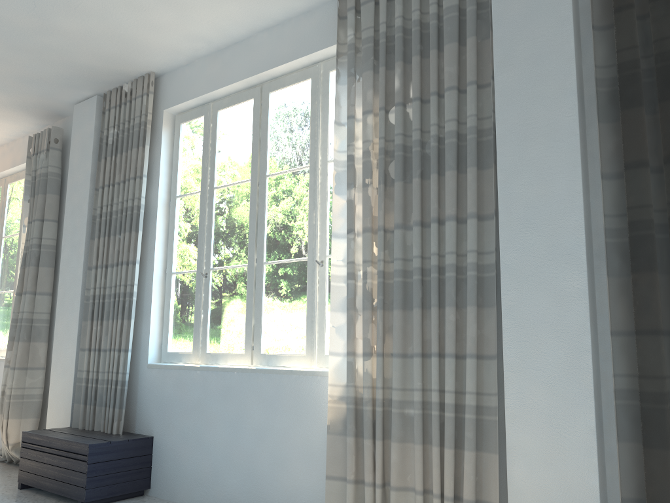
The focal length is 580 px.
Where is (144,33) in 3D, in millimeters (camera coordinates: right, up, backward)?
(-1348, 1594, -4101)

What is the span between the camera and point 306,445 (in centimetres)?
334

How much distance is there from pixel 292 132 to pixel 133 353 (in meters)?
2.10

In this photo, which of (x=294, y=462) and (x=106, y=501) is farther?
(x=106, y=501)

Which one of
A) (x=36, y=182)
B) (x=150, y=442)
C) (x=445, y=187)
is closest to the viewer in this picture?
(x=445, y=187)

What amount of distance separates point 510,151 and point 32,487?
4.10 metres

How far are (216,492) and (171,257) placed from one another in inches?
69.7

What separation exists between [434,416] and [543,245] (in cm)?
94

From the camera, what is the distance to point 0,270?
6279 mm

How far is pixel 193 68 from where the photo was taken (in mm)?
4477

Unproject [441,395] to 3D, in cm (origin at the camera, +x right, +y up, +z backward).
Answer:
(51, -66, -280)

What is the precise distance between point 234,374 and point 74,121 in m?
3.01

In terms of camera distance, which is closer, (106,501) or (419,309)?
(419,309)

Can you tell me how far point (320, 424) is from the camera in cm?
330

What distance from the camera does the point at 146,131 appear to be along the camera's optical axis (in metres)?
4.58

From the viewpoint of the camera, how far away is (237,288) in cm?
401

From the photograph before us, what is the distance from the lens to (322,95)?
148 inches

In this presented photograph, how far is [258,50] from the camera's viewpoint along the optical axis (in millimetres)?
4053

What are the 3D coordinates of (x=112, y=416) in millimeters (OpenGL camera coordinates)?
(-1663, -1177, -4343)

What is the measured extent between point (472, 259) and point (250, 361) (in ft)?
5.78

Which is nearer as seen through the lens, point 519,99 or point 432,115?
point 519,99

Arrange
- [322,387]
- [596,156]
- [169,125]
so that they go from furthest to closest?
1. [169,125]
2. [322,387]
3. [596,156]

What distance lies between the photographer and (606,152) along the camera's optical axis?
8.30 ft
